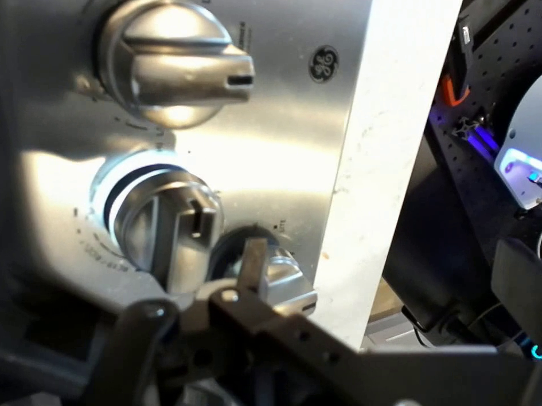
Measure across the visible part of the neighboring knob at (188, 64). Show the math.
Physical span ~ 4.9 cm
Endpoints: (97, 64), (253, 64)
Span in pixels = 253 - 97 = 156 px
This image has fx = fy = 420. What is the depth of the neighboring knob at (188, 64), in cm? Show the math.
Depth = focal length * physical span / span in pixels = 420 * 4.9 / 156 = 13.2 cm
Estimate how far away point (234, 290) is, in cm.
11.7
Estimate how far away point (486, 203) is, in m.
0.61
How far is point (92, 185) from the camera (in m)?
0.16
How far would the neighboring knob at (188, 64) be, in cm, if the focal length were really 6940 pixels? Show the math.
Depth = focal length * physical span / span in pixels = 6940 * 4.9 / 156 = 218.0 cm
